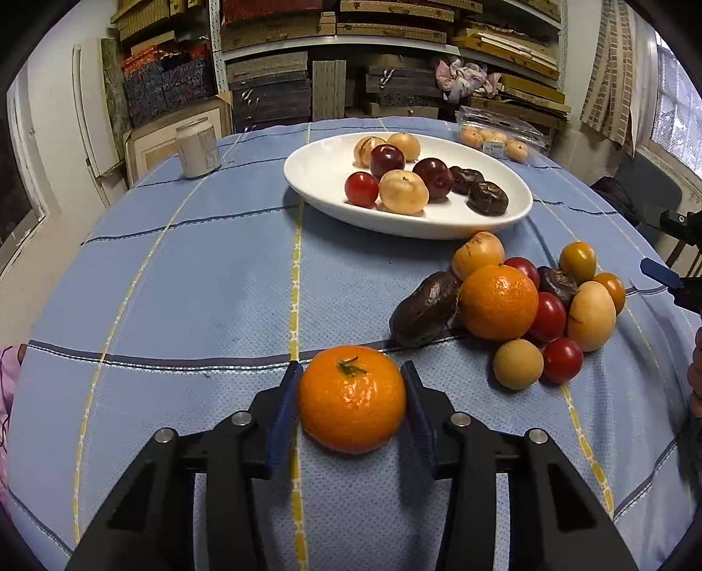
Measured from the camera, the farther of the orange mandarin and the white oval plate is the white oval plate.
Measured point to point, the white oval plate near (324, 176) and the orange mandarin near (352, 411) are 257 mm apart.
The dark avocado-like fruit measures 24 mm across.
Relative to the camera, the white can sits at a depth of 306 mm.
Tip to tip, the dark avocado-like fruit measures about 45 mm.
